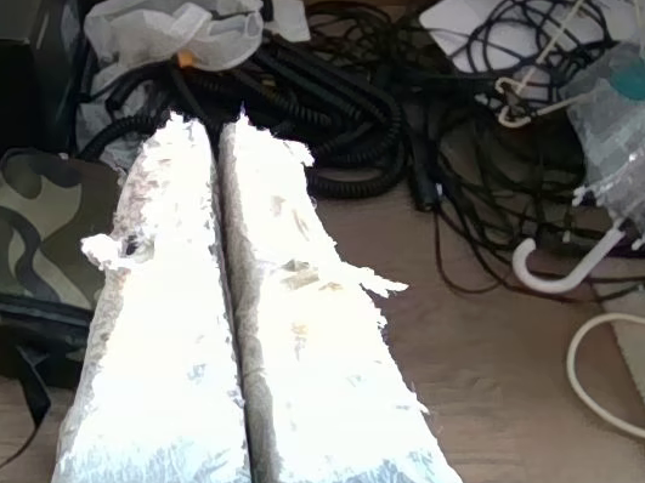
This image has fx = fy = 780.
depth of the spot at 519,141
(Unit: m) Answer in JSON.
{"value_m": 1.078}

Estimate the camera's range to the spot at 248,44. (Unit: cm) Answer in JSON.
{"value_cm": 105.7}

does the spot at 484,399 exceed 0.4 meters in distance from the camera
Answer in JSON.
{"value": true}

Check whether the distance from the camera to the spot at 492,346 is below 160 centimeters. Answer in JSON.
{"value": true}

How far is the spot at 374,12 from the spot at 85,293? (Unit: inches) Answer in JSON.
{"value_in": 29.7}

